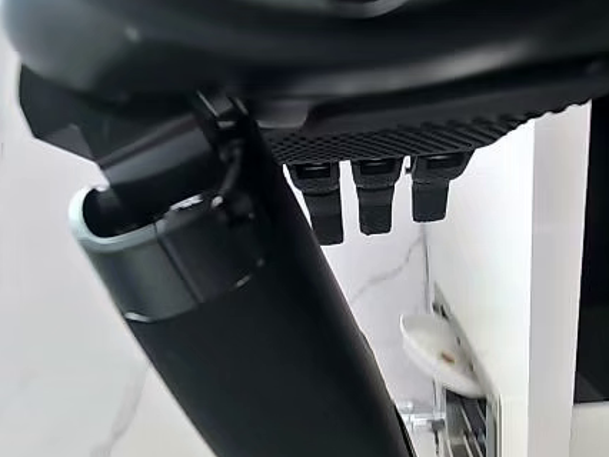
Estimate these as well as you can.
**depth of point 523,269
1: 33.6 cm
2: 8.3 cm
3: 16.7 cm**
1

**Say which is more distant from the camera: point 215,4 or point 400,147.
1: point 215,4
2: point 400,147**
2

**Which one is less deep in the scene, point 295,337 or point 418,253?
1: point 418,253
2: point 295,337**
2

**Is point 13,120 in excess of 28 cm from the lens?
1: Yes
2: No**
1

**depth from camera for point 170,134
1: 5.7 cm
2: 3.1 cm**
1

